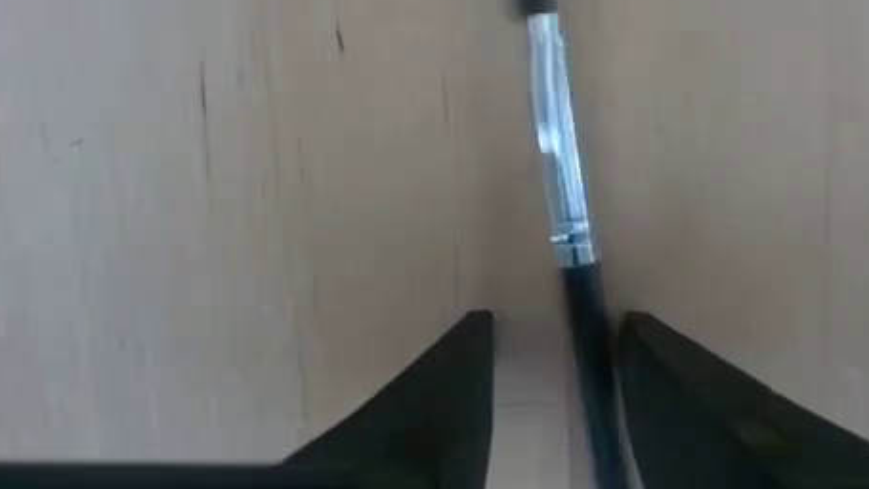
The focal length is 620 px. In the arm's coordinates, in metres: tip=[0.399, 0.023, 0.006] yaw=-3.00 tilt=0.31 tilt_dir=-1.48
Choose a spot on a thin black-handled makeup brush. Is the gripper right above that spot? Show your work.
Thin black-handled makeup brush: pixel (558, 195)
Going straight down, the gripper lands at: (551, 356)
Gap right in the picture ≈ 0.001 m
Gap up in the picture ≈ 0.028 m
Picture right, in the arm's axes = (cos(yaw), sin(yaw)) = (cos(-3.00), sin(-3.00)) = (-0.990, -0.141)
Picture up, in the arm's axes = (-sin(yaw), cos(yaw)) = (0.141, -0.990)
Move = gap right × picture right + gap up × picture up = 0.001 × (-0.990, -0.141) + 0.028 × (0.141, -0.990) = (0.003, -0.028) m
Target = tip + move = (0.399, 0.023) + (0.003, -0.028) = (0.402, -0.005) m
Length of the move = √(0.003² + (-0.028)²) = 0.028 m
Lined up (within 0.02 m)? 0.028 ≥ 0.02, so no
